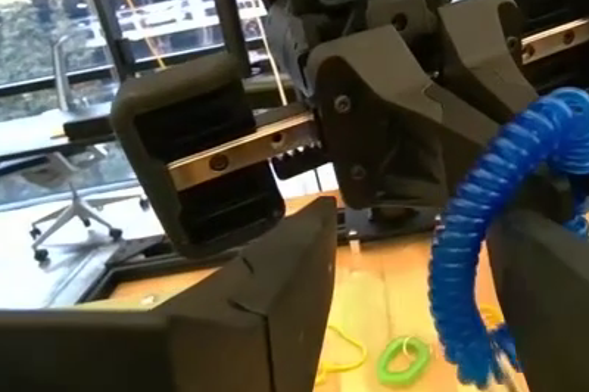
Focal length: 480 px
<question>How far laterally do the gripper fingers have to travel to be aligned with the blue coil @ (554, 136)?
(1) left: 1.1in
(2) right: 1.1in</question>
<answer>(2)</answer>
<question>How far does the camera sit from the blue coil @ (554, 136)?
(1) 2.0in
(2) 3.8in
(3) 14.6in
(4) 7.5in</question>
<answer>(2)</answer>
